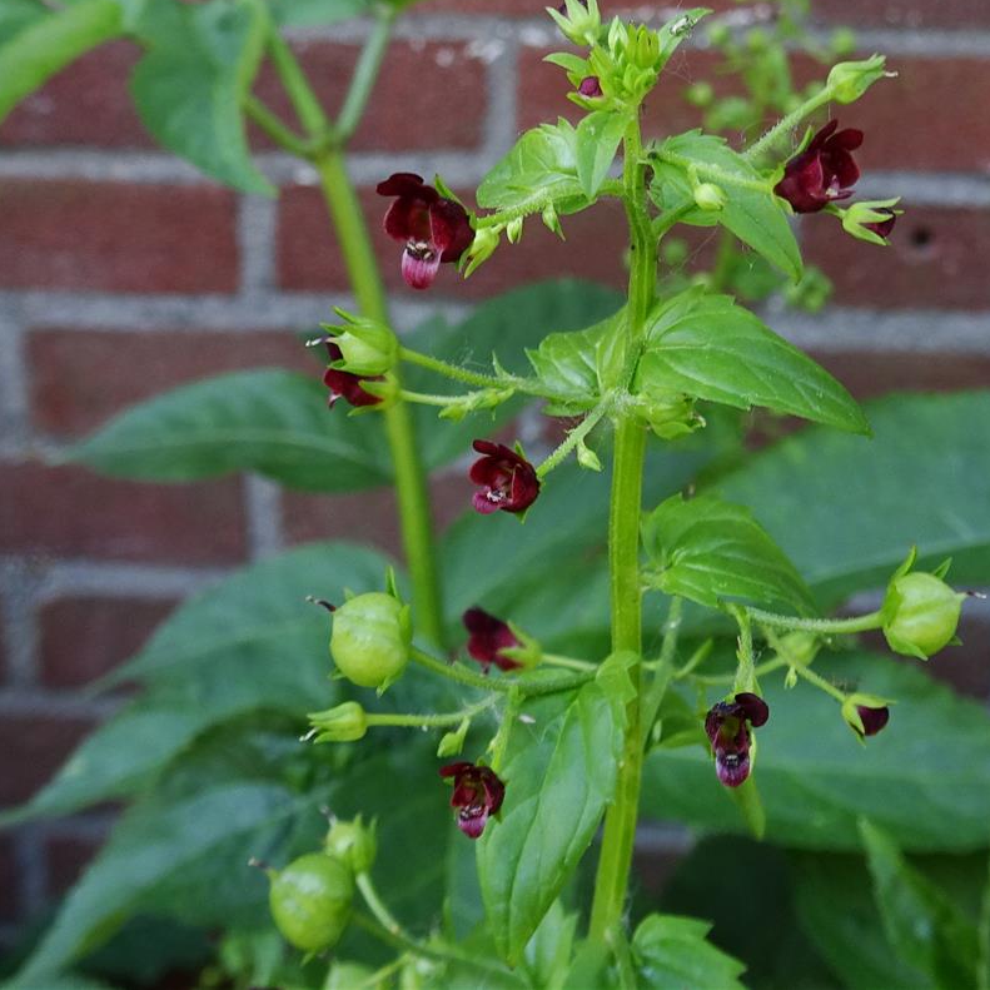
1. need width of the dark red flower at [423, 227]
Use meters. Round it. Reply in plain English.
The dark red flower at [423, 227] is approximately 0.01 meters in width.
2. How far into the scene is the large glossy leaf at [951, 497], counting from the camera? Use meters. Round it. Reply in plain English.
The distance between the lens and the large glossy leaf at [951, 497] is 0.45 meters.
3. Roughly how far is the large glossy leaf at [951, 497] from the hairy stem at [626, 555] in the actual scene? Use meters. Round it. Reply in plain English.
In the real scene, the large glossy leaf at [951, 497] and the hairy stem at [626, 555] are separated by 0.17 meters, point to point.
